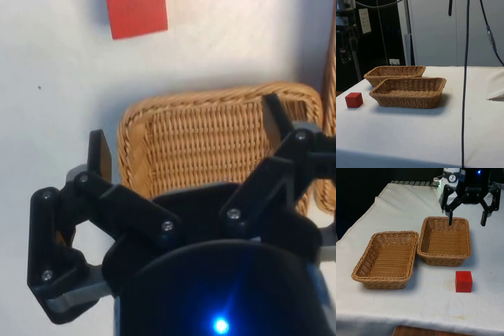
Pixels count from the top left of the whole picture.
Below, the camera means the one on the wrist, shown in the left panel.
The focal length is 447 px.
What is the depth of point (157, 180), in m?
0.519
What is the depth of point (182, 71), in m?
0.461
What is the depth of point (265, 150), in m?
0.506
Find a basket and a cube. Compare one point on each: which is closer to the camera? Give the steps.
Basket: pixel (216, 157), depth ≈ 50.9 cm
Cube: pixel (138, 17), depth ≈ 37.9 cm
Depths: 37.9 < 50.9
Answer: cube
